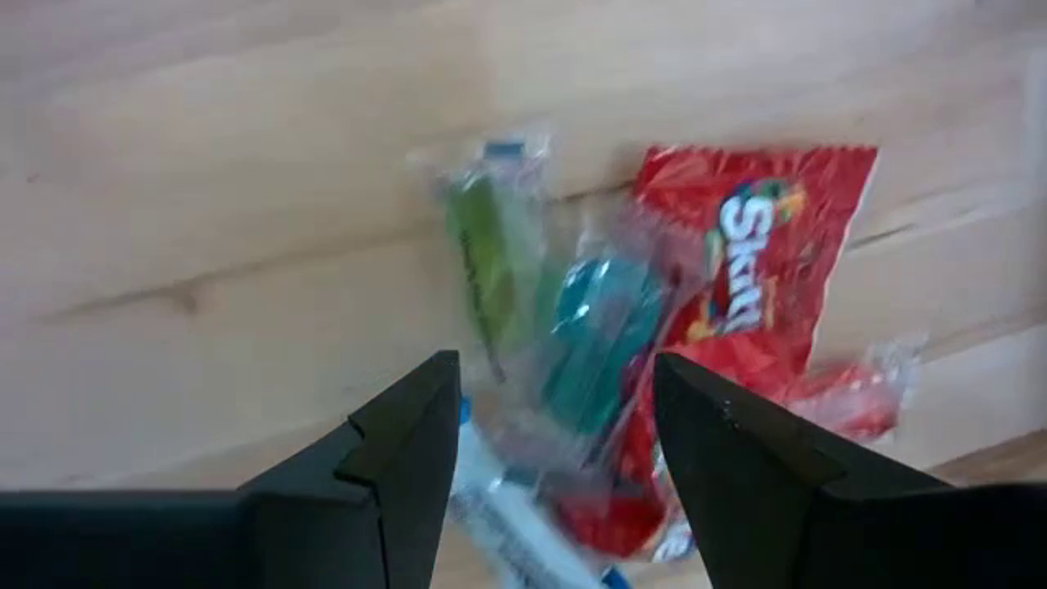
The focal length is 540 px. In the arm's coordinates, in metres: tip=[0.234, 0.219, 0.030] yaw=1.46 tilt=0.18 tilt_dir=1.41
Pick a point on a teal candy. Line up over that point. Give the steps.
Teal candy: pixel (609, 305)
Where the gripper would land: (547, 333)
Error right in the image ≈ 0.014 m
Error up in the image ≈ 0.008 m
Image right, in the arm's axes = (cos(yaw), sin(yaw)) = (cos(1.46), sin(1.46)) = (0.111, 0.994)
Image up, in the arm's axes = (-sin(yaw), cos(yaw)) = (-0.994, 0.111)
Move = error right × image right + error up × image up = 0.014 × (0.111, 0.994) + 0.008 × (-0.994, 0.111) = (-0.006, 0.015) m
New position = tip + move = (0.234, 0.219) + (-0.006, 0.015) = (0.228, 0.234) m
Distance to move = √((-0.006)² + 0.015²) = 0.016 m
Lined up before the move (within 0.02 m)? 0.016 < 0.02, so yes
